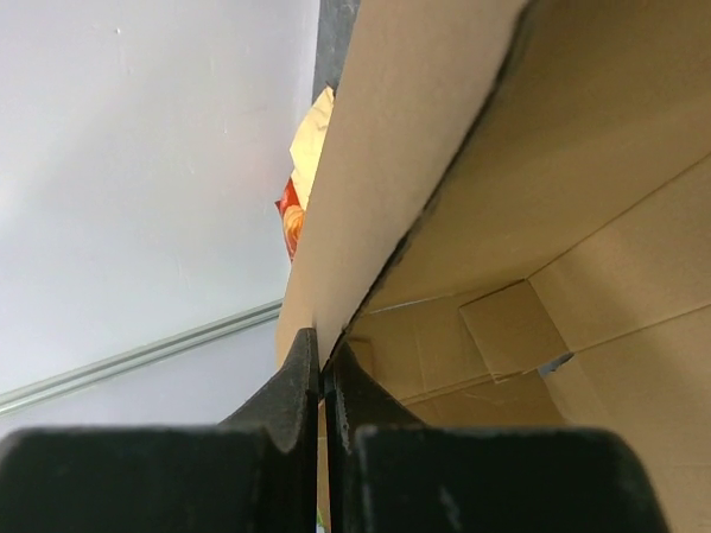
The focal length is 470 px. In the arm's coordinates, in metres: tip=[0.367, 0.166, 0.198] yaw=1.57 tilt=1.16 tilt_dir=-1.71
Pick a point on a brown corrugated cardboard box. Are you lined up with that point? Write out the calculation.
Brown corrugated cardboard box: pixel (516, 148)
Spot straight below the gripper: (701, 206)
Offset right in the image ≈ -0.018 m
Offset up in the image ≈ 0.041 m
Image right, in the arm's axes = (cos(yaw), sin(yaw)) = (cos(1.57), sin(1.57)) = (0.001, 1.000)
Image up, in the arm's axes = (-sin(yaw), cos(yaw)) = (-1.000, 0.001)
Move = offset right × image right + offset up × image up = -0.018 × (0.001, 1.000) + 0.041 × (-1.000, 0.001) = (-0.041, -0.018) m
Goal = tip + move = (0.367, 0.166) + (-0.041, -0.018) = (0.326, 0.148) m
Length of the move = √((-0.041)² + (-0.018)²) = 0.045 m
Lined up (within 0.02 m)? 0.045 ≥ 0.02, so no
